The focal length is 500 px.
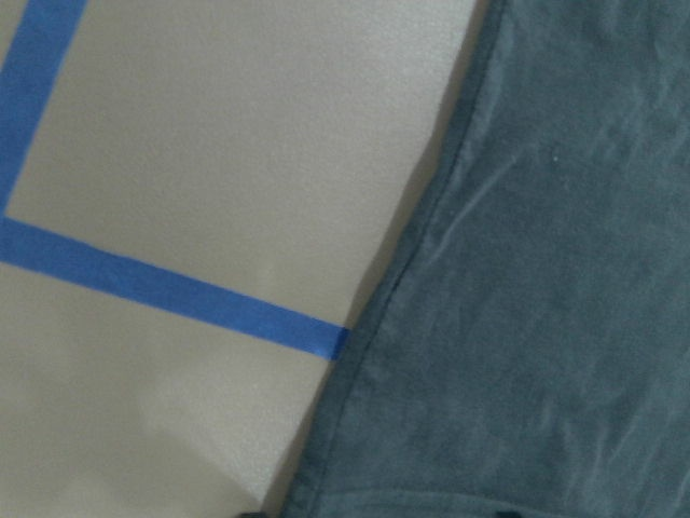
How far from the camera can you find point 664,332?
0.20 metres

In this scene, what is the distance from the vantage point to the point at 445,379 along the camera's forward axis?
0.16 metres

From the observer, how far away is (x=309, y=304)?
14.0 centimetres

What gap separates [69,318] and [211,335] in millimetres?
33

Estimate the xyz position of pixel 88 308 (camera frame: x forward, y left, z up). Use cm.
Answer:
(12.0, 6.1, -1.1)

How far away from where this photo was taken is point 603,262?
17.7 centimetres

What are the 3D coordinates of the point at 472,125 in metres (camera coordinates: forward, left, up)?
(0.149, -0.038, 0.040)

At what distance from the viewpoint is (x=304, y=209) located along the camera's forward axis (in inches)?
5.30

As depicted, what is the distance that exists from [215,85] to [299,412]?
0.09 meters

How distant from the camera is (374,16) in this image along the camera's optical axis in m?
0.13

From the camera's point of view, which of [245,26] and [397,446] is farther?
[397,446]

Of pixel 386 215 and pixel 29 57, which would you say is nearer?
pixel 29 57

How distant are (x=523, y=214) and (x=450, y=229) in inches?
1.08

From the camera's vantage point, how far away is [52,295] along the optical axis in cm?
11.6

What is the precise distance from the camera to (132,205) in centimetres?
11.9

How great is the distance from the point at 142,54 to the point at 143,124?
0.051 ft

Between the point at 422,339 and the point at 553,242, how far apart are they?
2.22 inches

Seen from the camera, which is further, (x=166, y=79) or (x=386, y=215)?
(x=386, y=215)

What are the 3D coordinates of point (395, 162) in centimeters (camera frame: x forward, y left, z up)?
(14.2, -1.4, 2.8)

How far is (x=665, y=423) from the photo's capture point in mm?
204

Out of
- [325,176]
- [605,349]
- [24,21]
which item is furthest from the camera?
[605,349]

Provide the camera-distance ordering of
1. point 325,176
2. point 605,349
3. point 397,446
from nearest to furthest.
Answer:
point 325,176, point 397,446, point 605,349

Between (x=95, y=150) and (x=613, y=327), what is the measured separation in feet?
0.58
